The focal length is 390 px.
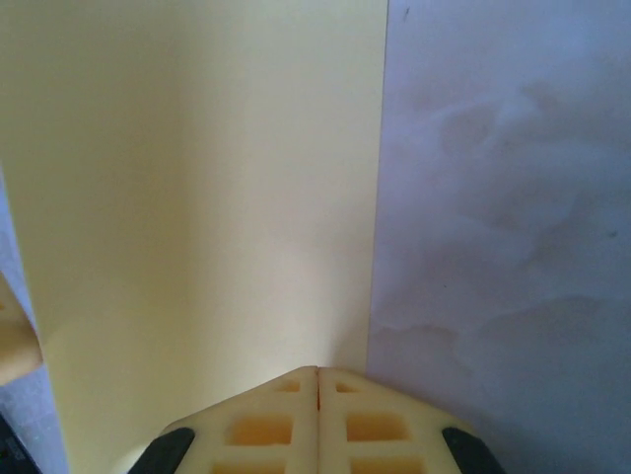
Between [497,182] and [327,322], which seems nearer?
[497,182]

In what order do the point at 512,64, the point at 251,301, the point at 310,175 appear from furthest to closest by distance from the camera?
the point at 251,301, the point at 310,175, the point at 512,64

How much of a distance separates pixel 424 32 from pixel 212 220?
0.076m

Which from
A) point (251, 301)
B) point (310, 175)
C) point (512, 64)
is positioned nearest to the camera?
point (512, 64)

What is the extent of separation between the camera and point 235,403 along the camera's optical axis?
0.239 ft

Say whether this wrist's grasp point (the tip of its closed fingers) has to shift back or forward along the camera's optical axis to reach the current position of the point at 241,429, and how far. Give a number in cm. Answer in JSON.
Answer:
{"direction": "back", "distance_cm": 2.3}

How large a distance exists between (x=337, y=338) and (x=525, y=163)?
0.055 meters

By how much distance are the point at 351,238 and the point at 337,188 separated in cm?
1.1

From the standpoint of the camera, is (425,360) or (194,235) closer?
(425,360)

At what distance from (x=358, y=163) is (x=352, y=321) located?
35 millimetres

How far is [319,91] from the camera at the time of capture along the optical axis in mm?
83

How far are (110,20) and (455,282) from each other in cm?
13.9

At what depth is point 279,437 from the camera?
0.072 meters

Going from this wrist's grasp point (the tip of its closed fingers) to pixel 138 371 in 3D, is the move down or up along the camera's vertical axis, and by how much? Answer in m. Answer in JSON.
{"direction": "down", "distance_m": 0.022}

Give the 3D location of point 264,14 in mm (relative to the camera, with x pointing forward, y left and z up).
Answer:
(89, 12, 52)

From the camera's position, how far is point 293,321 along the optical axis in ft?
0.333

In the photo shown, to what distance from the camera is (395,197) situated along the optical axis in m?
0.076

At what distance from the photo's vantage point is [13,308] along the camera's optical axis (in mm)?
113

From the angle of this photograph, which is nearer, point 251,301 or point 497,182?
point 497,182

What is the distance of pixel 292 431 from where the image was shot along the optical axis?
64mm

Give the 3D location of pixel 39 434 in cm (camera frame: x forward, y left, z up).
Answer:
(32.0, 23.0, -16.1)

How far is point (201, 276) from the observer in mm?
125

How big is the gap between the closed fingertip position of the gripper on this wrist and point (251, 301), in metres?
0.032

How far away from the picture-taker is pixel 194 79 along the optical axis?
10.9cm

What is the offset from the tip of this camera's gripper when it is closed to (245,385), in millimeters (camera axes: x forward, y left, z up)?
(28, 23, -10)

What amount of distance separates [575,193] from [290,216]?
0.194 ft

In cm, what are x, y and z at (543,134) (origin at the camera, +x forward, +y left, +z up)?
(5.9, -3.5, 1.6)
